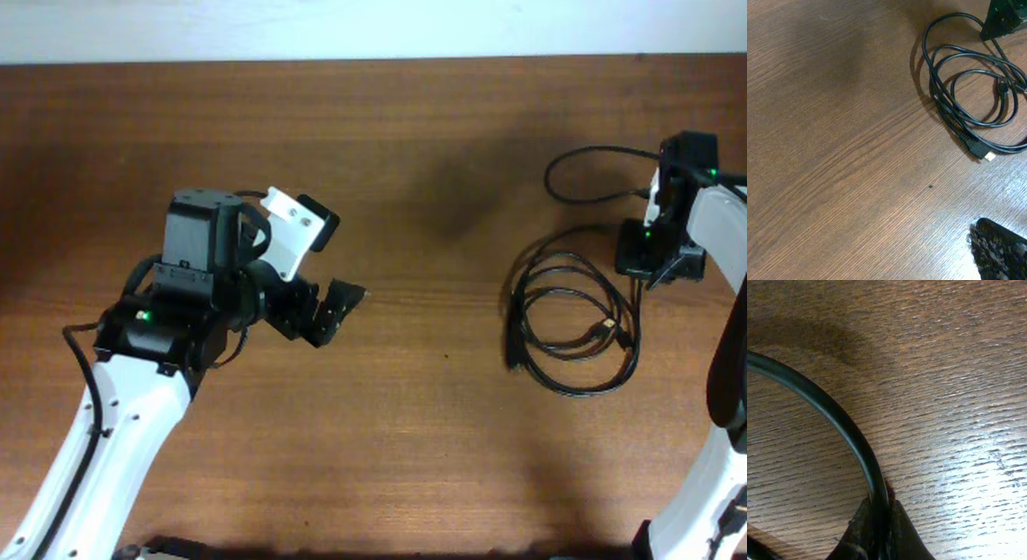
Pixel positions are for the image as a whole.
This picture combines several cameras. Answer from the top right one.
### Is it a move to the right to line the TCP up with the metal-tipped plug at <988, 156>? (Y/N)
Y

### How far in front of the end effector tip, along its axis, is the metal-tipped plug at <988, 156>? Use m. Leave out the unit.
0.238

